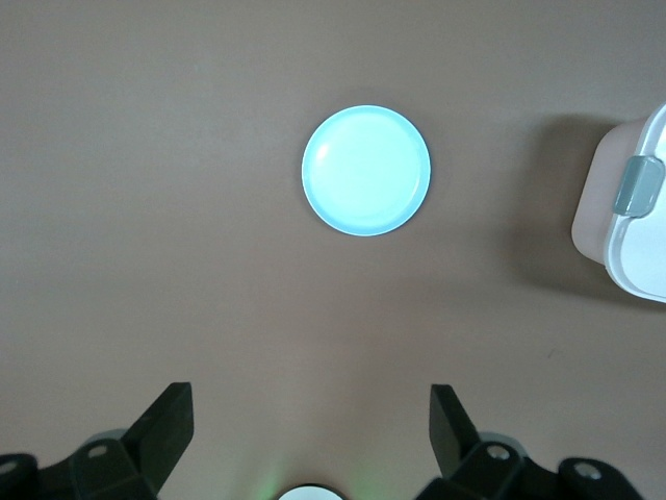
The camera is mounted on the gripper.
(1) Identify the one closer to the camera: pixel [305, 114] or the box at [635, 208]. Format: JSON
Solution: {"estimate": "box at [635, 208]"}
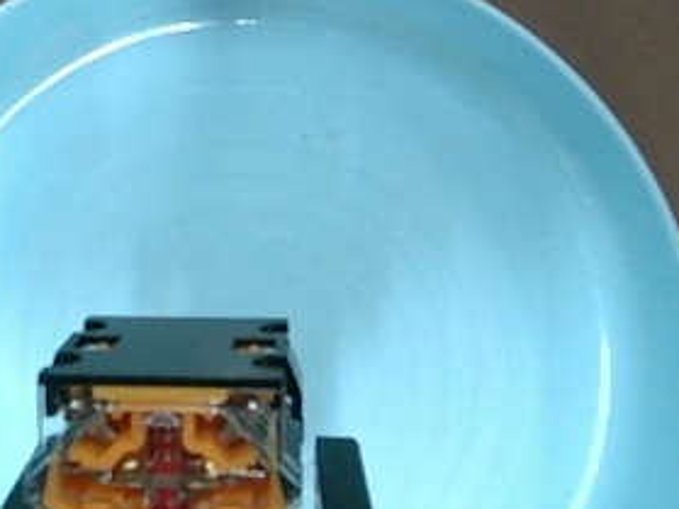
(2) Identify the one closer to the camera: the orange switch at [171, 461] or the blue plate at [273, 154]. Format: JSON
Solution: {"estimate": "orange switch"}
